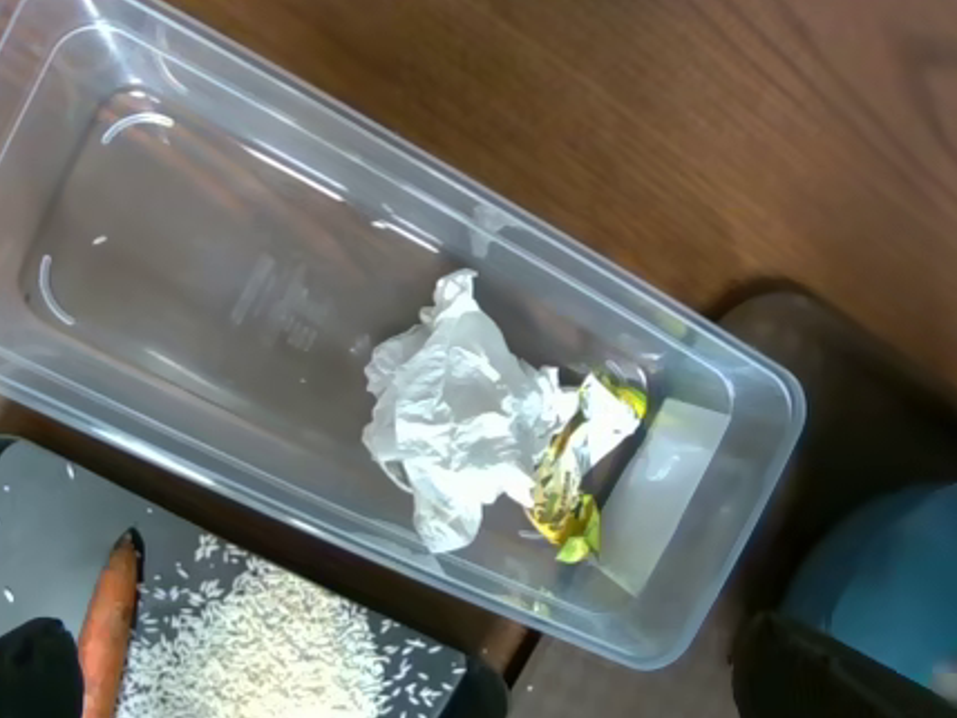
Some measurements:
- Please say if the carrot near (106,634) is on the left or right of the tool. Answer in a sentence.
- With the gripper as reference, the carrot near (106,634) sits to the left.
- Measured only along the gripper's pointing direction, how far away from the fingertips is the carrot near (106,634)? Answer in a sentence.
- Ignoring sideways offset, the carrot near (106,634) is ahead of the fingertips along the gripper's axis by 0.172 m.
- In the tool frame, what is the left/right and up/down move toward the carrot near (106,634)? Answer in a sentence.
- The alignment correction needed for the carrot near (106,634) in the gripper's frame is 0.131 m left and 0.165 m down.
